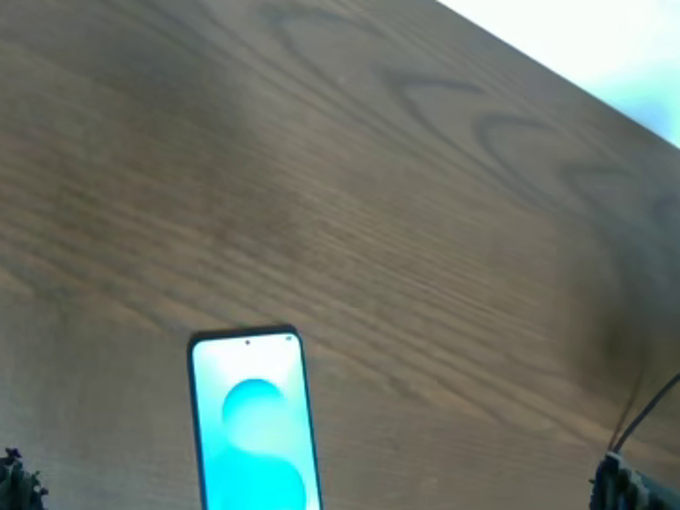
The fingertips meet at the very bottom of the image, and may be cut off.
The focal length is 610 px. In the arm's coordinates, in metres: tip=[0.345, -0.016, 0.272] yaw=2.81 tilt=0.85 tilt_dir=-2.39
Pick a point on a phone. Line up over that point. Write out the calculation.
Phone: pixel (253, 425)
Where the gripper would land: (80, 464)
Error right in the picture ≈ 0.097 m
Error up in the picture ≈ 0.024 m
Picture right, in the arm's axes = (cos(yaw), sin(yaw)) = (cos(2.81), sin(2.81)) = (-0.946, 0.326)
Picture up, in the arm's axes = (-sin(yaw), cos(yaw)) = (-0.326, -0.946)
Move = error right · picture right + error up · picture up = 0.097 · (-0.946, 0.326) + 0.024 · (-0.326, -0.946) = (-0.100, 0.009) m
Target = tip + move = (0.345, -0.016) + (-0.100, 0.009) = (0.245, -0.007) m
Distance to move = √((-0.100)² + 0.009²) = 0.100 m
Lined up before moving (within 0.02 m)? 0.100 ≥ 0.02, so no
